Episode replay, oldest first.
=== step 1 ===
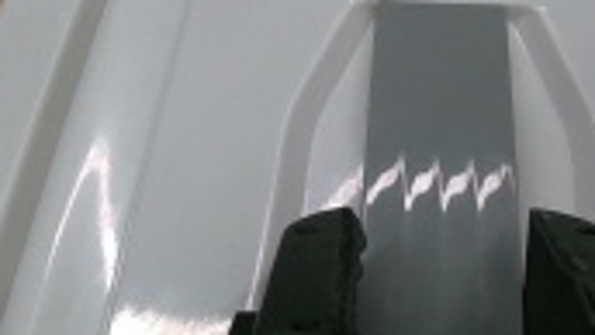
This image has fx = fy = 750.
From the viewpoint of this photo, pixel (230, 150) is 178 millimetres away.
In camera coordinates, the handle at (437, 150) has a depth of 145 millimetres.
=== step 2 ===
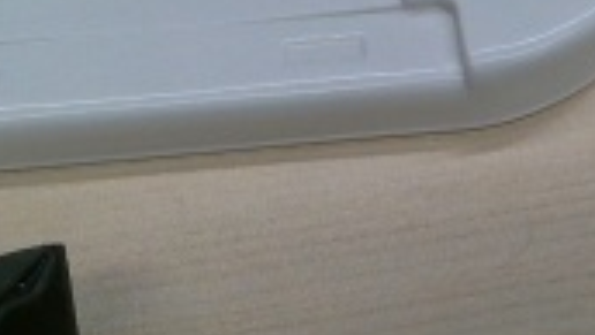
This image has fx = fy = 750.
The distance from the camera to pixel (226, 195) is 117 millimetres.
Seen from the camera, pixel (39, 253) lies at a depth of 84 millimetres.
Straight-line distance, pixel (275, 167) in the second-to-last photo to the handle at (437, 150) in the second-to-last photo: 44 millimetres.
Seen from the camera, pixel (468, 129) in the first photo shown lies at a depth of 148 millimetres.
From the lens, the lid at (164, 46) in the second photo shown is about 119 millimetres away.
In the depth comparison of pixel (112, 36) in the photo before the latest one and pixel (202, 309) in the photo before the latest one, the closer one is pixel (202, 309) in the photo before the latest one.
